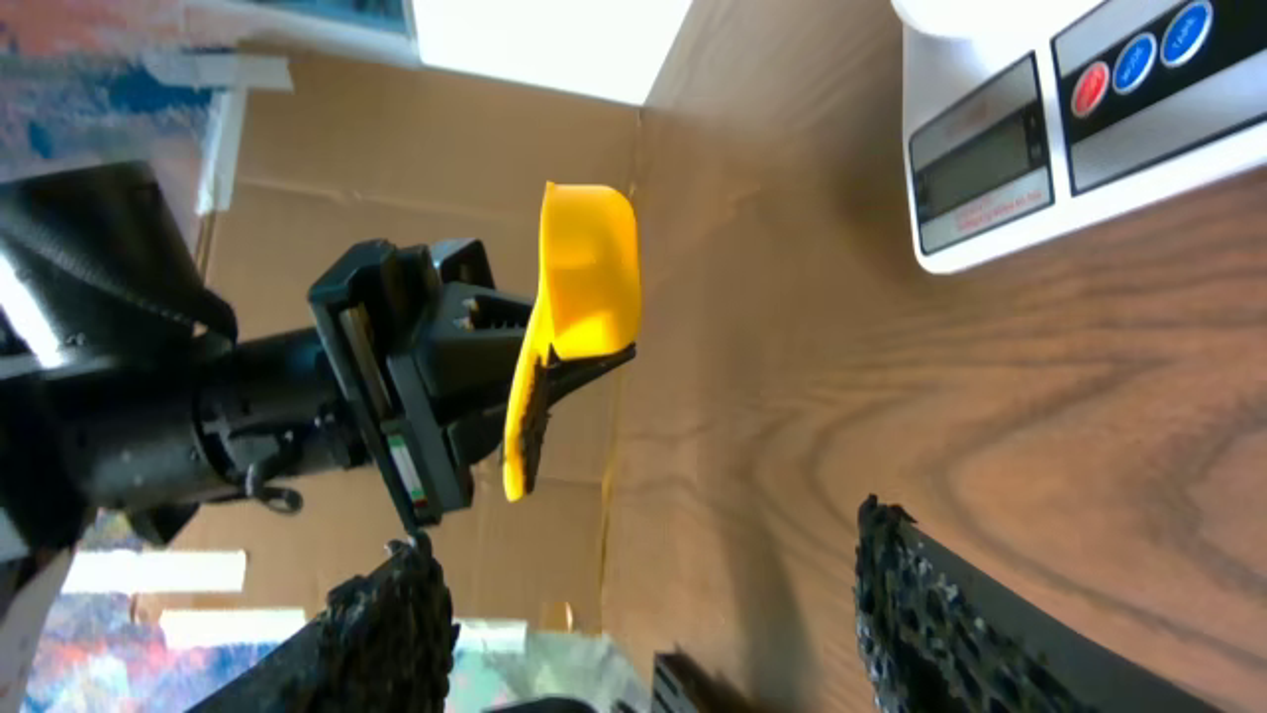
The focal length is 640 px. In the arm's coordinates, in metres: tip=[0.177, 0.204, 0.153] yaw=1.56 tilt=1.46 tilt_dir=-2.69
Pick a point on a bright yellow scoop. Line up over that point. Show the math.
Bright yellow scoop: at (586, 309)
Where the gripper would land: right of the image
Offset right in the image ≈ -0.065 m
Offset up in the image ≈ 0.113 m
Image right, in the arm's axes = (cos(yaw), sin(yaw)) = (cos(1.56), sin(1.56)) = (0.011, 1.000)
Image up, in the arm's axes = (-sin(yaw), cos(yaw)) = (-1.000, 0.011)
Move = offset right × image right + offset up × image up = -0.065 × (0.011, 1.000) + 0.113 × (-1.000, 0.011) = (-0.114, -0.064) m
Goal = tip + move = (0.177, 0.204) + (-0.114, -0.064) = (0.063, 0.140) m
Distance to move = √((-0.114)² + (-0.064)²) = 0.131 m
Lined up before moving (within 0.02 m)? 0.131 ≥ 0.02, so no
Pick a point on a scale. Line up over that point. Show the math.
Scale: at (1075, 121)
Where the gripper would land: right of the image
Offset right in the image ≈ 0.017 m, ignoring height (the point only appears left of the landing spot because of the viewpoint)
Offset up in the image ≈ 0.153 m
Image right, in the arm's axes = (cos(yaw), sin(yaw)) = (cos(1.56), sin(1.56)) = (0.011, 1.000)
Image up, in the arm's axes = (-sin(yaw), cos(yaw)) = (-1.000, 0.011)
Move = offset right × image right + offset up × image up = 0.017 × (0.011, 1.000) + 0.153 × (-1.000, 0.011) = (-0.153, 0.019) m
Goal = tip + move = (0.177, 0.204) + (-0.153, 0.019) = (0.024, 0.223) m
Distance to move = √((-0.153)² + 0.019²) = 0.154 m
Lined up before moving (within 0.02 m)? 0.154 ≥ 0.02, so no
